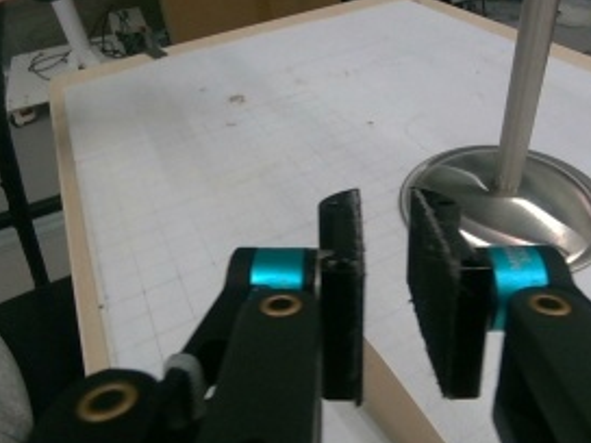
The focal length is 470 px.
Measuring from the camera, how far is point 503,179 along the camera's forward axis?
313mm

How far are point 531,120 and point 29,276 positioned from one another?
1.325 m

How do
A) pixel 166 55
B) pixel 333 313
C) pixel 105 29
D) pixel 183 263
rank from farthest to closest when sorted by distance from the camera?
pixel 105 29 > pixel 166 55 > pixel 183 263 > pixel 333 313

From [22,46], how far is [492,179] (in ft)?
9.308

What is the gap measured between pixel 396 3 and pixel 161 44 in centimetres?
190.5

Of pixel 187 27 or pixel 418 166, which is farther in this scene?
pixel 187 27

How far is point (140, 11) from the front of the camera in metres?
2.298

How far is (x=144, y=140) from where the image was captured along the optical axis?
47.1 centimetres

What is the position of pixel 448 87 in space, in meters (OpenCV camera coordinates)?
(0.160, -0.139, 0.477)

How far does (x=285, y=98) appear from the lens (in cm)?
50.1

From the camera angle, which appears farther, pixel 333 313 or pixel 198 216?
pixel 198 216

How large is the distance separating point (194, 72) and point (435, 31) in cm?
31.3

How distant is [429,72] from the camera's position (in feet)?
1.668

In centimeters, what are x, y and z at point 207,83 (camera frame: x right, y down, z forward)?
(-10.0, -16.0, 55.5)

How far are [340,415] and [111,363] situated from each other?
134mm

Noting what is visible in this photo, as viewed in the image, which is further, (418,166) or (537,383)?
(418,166)

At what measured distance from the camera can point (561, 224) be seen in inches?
11.61

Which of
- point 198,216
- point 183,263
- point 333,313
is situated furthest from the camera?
point 198,216

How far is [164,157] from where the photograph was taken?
0.442m

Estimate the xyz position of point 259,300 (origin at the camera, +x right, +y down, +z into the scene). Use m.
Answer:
(-0.005, 0.012, 0.070)

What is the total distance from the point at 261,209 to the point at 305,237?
4.9cm

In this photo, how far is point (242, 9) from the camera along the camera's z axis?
1.913 meters

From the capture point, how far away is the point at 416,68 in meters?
0.522
